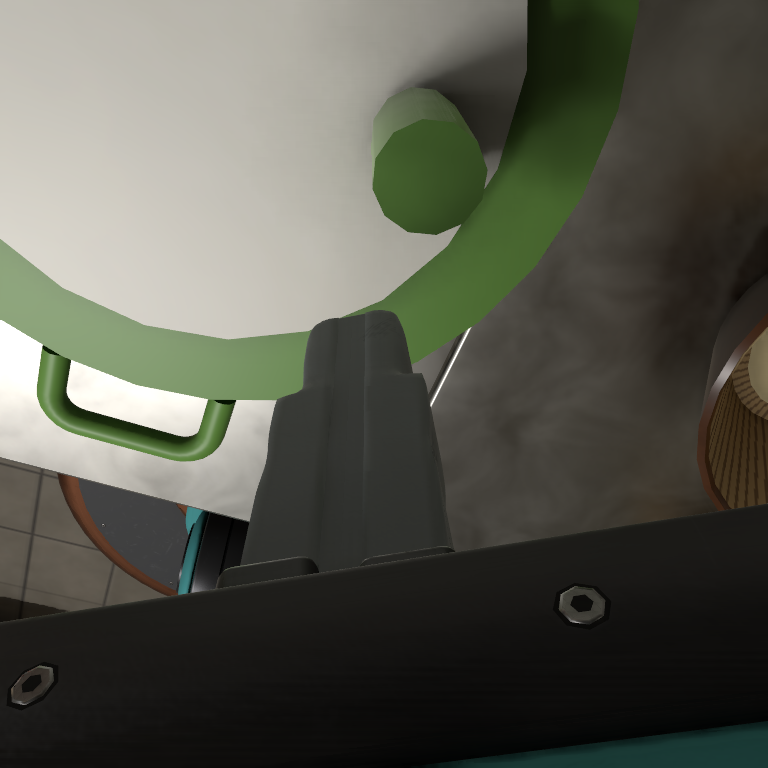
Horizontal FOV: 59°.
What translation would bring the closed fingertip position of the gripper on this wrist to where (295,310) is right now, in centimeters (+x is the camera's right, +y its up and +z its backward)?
(-2.3, 1.7, -6.3)

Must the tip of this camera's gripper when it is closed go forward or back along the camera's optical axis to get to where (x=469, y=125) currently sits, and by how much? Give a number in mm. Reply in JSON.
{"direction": "forward", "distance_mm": 35}

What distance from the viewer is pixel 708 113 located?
335 mm

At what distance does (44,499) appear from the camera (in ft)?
5.127

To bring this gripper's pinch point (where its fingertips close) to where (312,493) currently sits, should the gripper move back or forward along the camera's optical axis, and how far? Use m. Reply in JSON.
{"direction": "back", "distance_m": 0.056}

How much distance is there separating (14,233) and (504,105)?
14.7 cm

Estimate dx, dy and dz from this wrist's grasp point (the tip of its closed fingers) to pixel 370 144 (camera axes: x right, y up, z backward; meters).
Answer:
(0.001, 0.060, -0.037)

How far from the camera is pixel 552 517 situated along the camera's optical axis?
47.7 cm

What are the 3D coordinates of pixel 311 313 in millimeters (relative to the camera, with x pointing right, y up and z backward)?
(-23, 23, -217)

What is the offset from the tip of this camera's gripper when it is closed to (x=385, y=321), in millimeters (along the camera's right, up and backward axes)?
(5, 6, 12)

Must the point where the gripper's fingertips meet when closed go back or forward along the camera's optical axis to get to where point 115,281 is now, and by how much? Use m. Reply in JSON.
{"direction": "forward", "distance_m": 0.057}

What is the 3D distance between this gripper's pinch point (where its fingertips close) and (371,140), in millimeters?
71

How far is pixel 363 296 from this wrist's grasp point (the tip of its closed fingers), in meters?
0.065

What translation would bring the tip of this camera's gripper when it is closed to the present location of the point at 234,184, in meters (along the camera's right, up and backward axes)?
(-0.038, 0.051, -0.042)

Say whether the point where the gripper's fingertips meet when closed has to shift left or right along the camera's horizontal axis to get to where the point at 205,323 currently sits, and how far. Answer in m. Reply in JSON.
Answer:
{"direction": "left", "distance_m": 0.053}

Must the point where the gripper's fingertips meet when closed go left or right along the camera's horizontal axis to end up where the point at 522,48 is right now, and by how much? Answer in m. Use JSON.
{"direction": "right", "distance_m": 0.041}

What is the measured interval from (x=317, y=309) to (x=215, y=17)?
85mm

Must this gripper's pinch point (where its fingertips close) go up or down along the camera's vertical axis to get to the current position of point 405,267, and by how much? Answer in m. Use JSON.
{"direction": "up", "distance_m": 0.029}

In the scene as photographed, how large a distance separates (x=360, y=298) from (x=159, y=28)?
3.59 inches

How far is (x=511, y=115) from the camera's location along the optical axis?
186 mm
